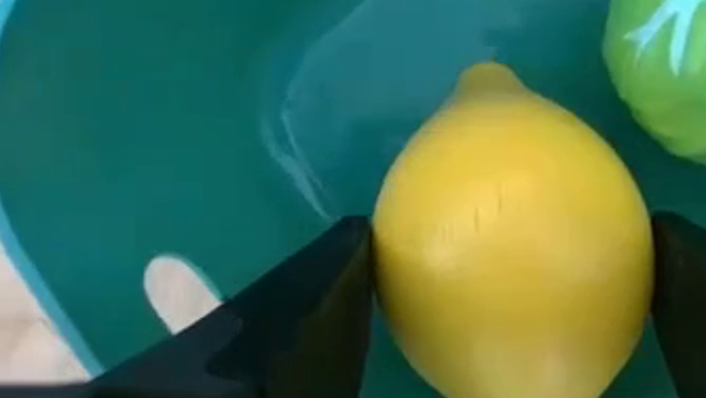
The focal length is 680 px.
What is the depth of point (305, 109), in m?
0.14
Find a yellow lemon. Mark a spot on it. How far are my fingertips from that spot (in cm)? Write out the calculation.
Where the fingertips would meet: pixel (510, 242), depth ≈ 10.9 cm
Yellow lemon: pixel (512, 227), depth ≈ 9.1 cm
Forward = object depth − fingertip depth = 9.1 − 10.9 = -1.8 cm
Right of the fingertips ≈ -0.1 cm
Down from the fingertips ≈ -0.5 cm
Straight-line distance = √(forward² + right² + down²) = √((-1.8)² + (-0.1)² + (-0.5)²) = 1.9 cm
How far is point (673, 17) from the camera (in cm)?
8.8
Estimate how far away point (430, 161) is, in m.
0.10
